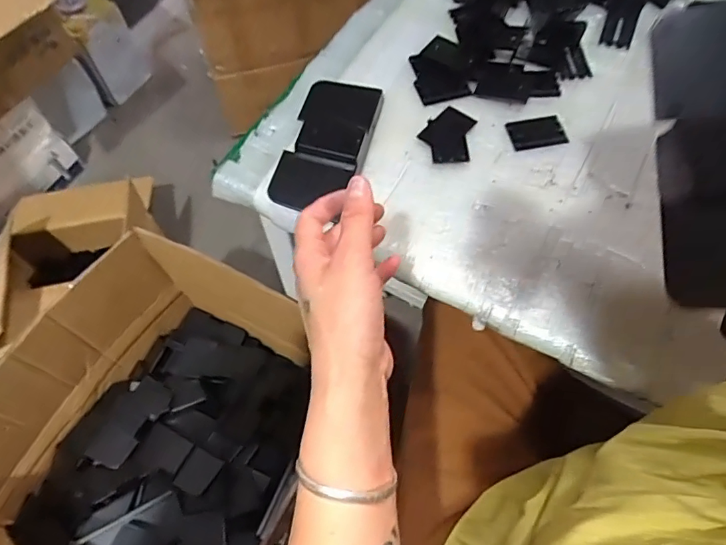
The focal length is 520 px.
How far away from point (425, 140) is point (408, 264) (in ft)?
0.452

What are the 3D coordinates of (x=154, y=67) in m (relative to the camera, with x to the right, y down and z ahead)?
(-0.655, -0.645, 1.622)

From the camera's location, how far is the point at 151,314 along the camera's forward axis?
1.049 m

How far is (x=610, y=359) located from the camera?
407 millimetres

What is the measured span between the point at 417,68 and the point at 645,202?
0.873ft

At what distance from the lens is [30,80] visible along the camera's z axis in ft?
4.102

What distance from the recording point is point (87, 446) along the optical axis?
942mm

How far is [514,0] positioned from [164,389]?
877mm

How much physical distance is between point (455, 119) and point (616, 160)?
15.7 centimetres

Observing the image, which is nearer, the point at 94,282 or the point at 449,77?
the point at 449,77

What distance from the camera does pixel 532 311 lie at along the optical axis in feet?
1.403

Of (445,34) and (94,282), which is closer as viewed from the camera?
(445,34)

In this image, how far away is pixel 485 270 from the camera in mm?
448

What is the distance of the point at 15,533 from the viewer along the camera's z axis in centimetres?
91.5

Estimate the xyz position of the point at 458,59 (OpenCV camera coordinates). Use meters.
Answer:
(0.102, -0.228, 0.552)

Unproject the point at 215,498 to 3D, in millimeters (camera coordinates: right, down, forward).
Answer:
(-247, 377, 861)

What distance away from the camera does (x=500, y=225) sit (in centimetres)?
46.7

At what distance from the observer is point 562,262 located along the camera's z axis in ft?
1.466

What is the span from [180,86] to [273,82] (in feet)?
1.759

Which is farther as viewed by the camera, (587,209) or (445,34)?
(445,34)

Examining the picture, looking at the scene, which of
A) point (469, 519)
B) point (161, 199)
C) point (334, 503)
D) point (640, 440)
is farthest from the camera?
point (161, 199)

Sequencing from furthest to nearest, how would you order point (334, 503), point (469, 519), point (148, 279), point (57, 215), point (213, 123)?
point (213, 123) → point (57, 215) → point (148, 279) → point (469, 519) → point (334, 503)

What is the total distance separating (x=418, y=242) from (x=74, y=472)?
32.13 inches
